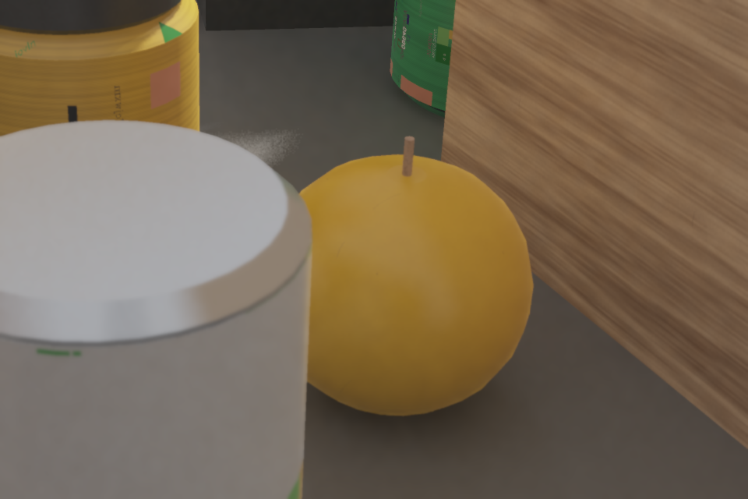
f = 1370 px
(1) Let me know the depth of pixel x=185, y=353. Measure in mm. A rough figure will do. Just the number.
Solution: 196
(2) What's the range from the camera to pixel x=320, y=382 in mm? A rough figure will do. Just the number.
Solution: 352
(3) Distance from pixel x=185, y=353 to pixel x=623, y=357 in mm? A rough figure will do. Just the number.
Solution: 230
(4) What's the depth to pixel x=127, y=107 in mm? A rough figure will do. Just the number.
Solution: 372
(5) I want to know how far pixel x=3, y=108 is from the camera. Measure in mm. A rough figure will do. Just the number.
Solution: 367
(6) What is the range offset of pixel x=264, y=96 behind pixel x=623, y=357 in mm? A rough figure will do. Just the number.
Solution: 141
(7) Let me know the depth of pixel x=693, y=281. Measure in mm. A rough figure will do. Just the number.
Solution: 373
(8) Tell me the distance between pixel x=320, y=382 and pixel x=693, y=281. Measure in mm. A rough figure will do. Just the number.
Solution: 105
